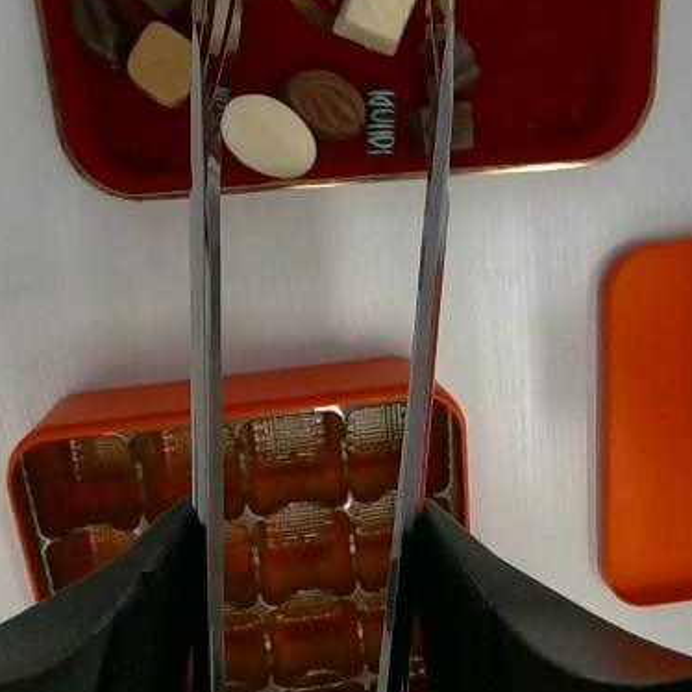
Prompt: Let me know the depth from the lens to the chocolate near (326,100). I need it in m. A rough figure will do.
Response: approximately 0.29 metres

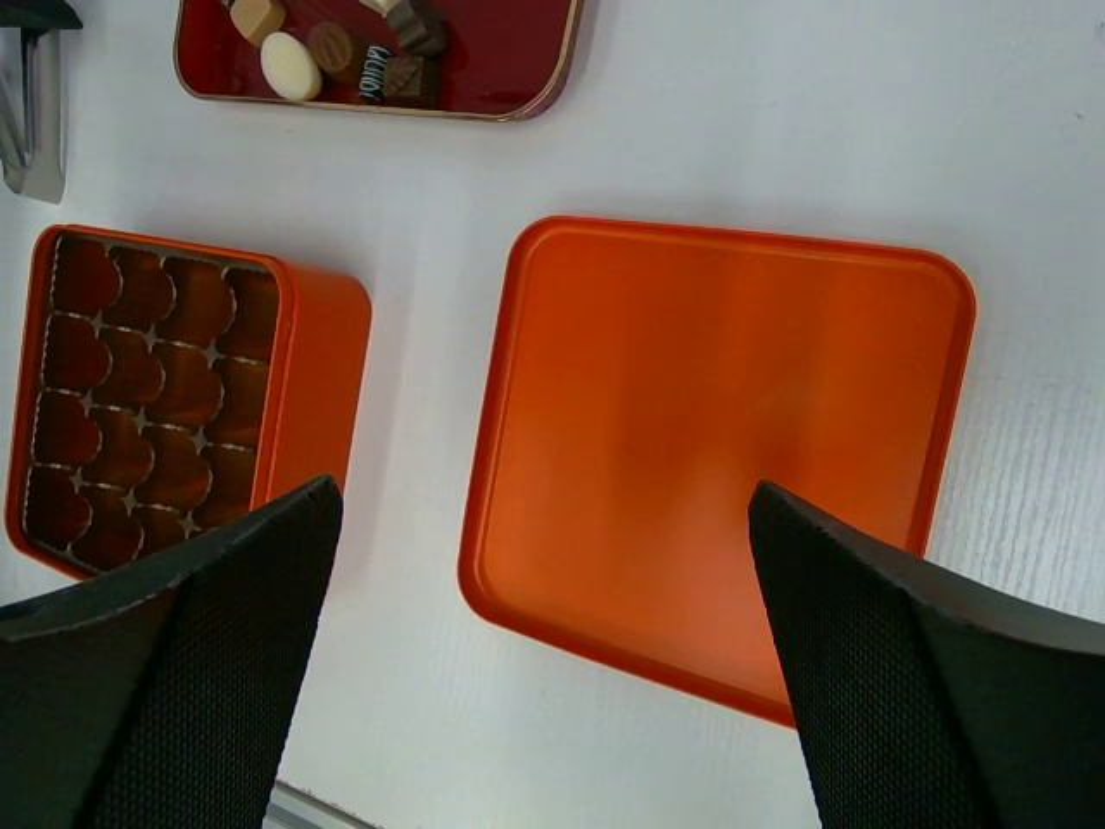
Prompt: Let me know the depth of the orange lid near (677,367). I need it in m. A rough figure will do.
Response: approximately 0.28 metres

